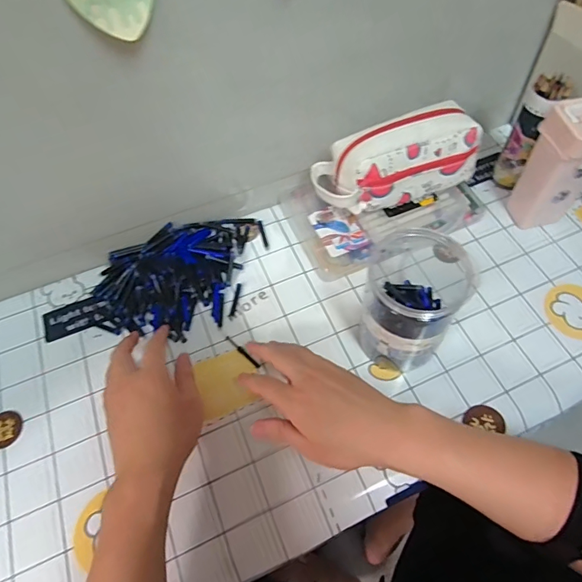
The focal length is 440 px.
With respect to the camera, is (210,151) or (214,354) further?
(210,151)

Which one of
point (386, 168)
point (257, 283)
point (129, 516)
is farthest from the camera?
point (257, 283)

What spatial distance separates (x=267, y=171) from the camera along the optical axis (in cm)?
67.8

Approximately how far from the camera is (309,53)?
22.10 inches

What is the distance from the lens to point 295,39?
543 mm

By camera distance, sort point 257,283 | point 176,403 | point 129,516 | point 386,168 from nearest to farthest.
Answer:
point 129,516 → point 176,403 → point 386,168 → point 257,283

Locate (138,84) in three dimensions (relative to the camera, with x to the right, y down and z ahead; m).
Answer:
(-0.189, -0.257, 0.542)

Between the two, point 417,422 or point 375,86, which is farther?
point 375,86

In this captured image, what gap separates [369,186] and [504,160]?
25.1 centimetres

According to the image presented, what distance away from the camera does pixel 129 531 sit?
1.152ft

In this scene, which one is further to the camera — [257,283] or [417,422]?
[257,283]

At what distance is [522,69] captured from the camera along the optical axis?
63.6cm

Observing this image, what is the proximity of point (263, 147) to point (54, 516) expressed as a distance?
521 millimetres

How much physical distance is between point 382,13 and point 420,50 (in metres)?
0.09

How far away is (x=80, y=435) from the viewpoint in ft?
1.65

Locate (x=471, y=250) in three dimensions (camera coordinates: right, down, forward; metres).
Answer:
(0.254, -0.057, 0.598)

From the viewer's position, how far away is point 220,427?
49.9 cm

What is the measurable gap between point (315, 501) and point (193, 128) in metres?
0.49

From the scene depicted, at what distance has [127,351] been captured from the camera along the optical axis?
0.48 metres

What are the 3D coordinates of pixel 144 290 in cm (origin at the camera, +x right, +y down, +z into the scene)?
(-18.5, -0.2, 56.9)

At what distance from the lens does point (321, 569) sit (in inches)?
38.26

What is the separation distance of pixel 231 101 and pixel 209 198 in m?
0.14

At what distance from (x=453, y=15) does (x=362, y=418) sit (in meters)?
0.52
